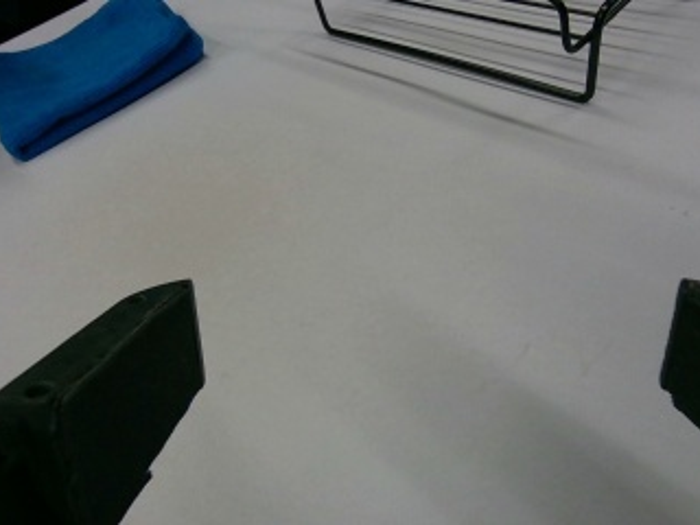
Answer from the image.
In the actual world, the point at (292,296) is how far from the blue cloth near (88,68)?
28.8 centimeters.

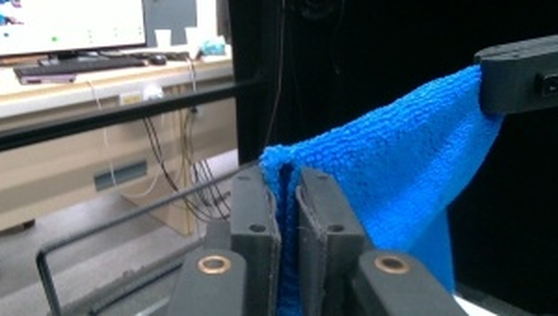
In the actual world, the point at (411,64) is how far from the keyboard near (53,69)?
113.8 centimeters.

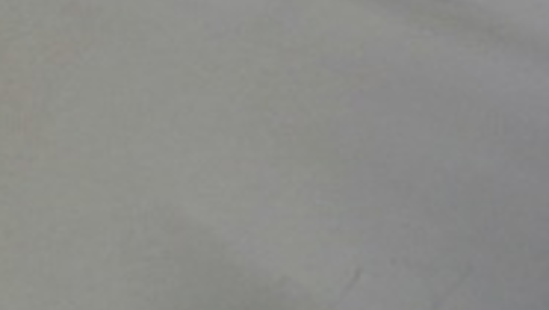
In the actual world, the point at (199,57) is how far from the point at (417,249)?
9.5 centimeters.

